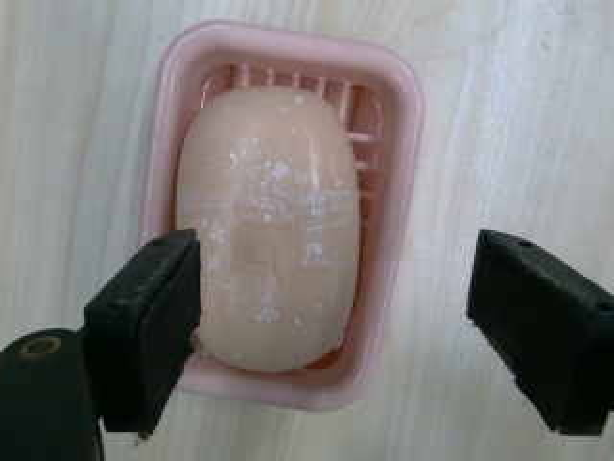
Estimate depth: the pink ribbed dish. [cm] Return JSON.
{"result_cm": 12.7}
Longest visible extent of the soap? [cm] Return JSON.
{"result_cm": 8.6}
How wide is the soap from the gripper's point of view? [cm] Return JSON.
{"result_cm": 5.5}
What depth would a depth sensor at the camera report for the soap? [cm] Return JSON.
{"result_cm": 11.9}
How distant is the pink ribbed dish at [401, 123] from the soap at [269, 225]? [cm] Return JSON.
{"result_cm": 5.1}
